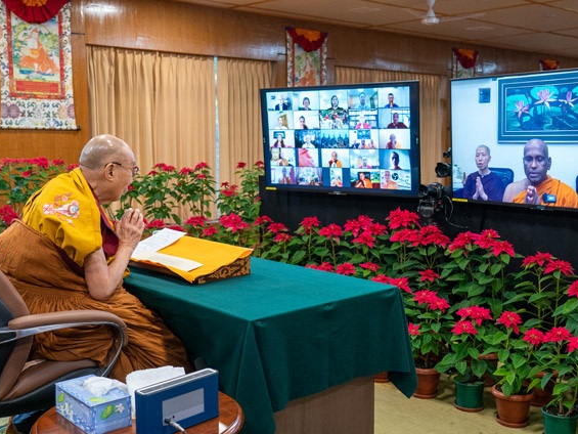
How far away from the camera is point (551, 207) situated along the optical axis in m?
3.31

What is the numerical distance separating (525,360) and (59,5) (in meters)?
4.70

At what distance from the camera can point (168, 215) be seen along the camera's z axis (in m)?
4.93

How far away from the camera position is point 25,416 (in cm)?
239

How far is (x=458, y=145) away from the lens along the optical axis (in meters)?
3.66

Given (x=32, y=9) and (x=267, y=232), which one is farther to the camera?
(x=32, y=9)

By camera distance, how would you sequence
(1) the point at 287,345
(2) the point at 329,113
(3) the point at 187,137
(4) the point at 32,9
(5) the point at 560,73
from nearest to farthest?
(1) the point at 287,345, (5) the point at 560,73, (2) the point at 329,113, (4) the point at 32,9, (3) the point at 187,137

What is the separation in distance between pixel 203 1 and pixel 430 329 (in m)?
4.56

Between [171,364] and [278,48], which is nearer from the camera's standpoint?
[171,364]

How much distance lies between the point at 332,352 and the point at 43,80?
4.43 meters

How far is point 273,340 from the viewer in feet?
6.63

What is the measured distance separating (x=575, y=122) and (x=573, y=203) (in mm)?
363

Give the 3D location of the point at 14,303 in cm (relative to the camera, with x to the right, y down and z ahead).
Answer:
(-78, 25, 202)

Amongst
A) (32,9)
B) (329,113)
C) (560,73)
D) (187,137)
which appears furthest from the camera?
(187,137)

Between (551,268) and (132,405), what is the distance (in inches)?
78.9

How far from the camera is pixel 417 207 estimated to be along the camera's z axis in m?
3.93

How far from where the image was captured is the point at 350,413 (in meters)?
2.38

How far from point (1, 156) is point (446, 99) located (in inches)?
255

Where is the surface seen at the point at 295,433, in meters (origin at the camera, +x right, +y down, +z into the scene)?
(0.02, 0.68, 2.23)

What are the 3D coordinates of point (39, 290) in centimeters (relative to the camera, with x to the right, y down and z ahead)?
(-79, 23, 223)

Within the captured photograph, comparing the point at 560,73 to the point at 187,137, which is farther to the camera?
the point at 187,137

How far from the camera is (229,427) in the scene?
1753mm

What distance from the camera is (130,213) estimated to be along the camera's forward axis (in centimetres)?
237
